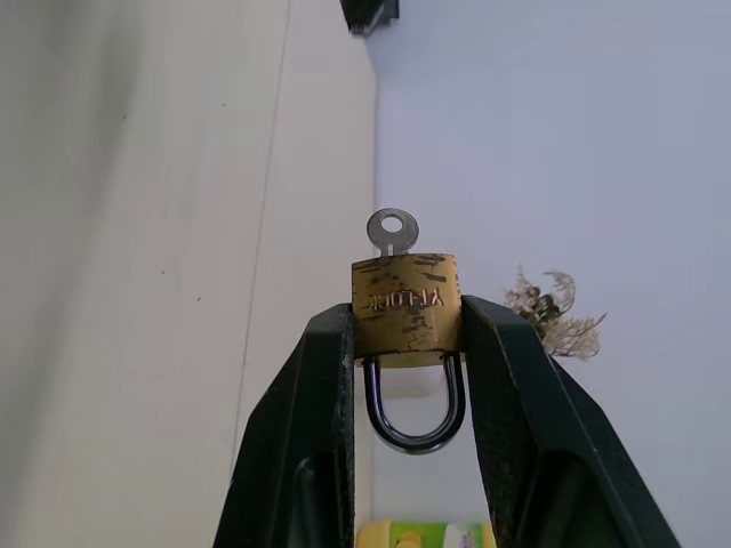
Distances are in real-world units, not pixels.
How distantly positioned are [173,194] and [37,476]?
0.149 m

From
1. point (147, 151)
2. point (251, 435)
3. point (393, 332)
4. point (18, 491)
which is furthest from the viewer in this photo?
point (147, 151)

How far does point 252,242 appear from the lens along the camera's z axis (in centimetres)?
34.0

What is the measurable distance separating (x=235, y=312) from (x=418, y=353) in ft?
0.792

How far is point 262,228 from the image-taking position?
35.5cm

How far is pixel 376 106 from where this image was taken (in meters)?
0.743

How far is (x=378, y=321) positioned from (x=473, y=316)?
0.019m

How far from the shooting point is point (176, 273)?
254 mm

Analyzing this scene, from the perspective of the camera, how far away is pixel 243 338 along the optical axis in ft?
1.046

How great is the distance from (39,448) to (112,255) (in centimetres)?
8.6

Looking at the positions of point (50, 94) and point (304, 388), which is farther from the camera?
point (50, 94)

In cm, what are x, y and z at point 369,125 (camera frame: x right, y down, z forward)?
(1.6, -25.5, 77.0)

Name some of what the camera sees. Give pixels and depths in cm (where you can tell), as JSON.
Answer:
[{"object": "brass padlock", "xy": [406, 305], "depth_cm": 9.4}, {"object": "key", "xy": [392, 231]}]

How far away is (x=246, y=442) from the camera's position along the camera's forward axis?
6.4 cm

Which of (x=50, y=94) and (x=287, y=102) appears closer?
(x=50, y=94)

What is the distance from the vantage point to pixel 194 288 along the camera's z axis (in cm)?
26.9

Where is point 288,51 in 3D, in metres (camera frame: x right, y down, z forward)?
(-0.069, -0.215, 0.434)

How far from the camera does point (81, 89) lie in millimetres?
200
